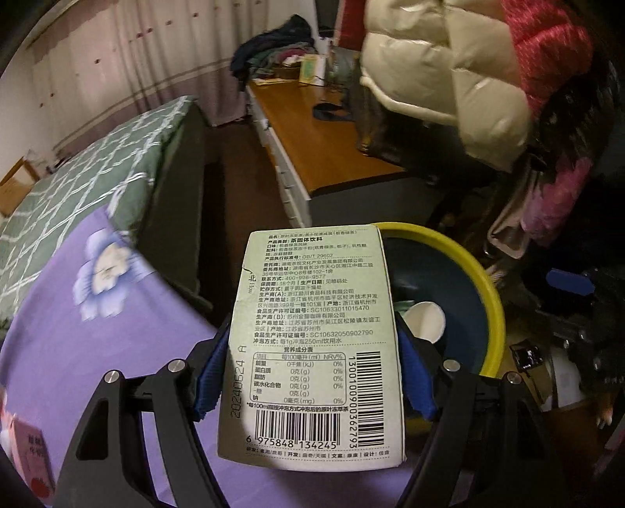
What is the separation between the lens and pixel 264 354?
0.290ft

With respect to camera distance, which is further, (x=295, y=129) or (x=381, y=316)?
(x=295, y=129)

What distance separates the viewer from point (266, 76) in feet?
4.570

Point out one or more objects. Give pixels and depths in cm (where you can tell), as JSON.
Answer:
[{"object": "white paper cup", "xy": [426, 321], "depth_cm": 29.9}, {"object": "pale green tea box", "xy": [313, 336], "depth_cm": 9.0}, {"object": "yellow-rimmed dark bin", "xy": [484, 289], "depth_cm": 22.0}, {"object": "pink carton", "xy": [35, 461]}, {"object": "purple flowered tablecloth", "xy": [78, 332]}, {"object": "green quilted bed", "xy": [98, 184]}]

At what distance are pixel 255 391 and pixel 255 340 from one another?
0.022 metres

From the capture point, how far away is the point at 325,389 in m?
0.075

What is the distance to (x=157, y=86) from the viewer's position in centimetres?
167.1

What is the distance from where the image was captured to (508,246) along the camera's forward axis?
0.304m

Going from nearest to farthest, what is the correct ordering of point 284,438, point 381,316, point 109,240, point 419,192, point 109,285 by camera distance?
point 284,438 < point 381,316 < point 109,285 < point 109,240 < point 419,192

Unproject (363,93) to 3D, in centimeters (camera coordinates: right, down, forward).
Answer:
(14.1, -42.8, 51.0)

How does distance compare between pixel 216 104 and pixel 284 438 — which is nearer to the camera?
pixel 284 438

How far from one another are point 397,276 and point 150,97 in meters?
2.913

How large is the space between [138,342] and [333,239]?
17.9 cm

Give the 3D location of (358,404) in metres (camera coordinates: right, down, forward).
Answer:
(0.016, 0.050, 0.070)

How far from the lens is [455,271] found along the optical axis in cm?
26.2

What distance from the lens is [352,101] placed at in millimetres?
594

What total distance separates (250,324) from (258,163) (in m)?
1.816

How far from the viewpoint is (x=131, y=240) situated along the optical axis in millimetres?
483
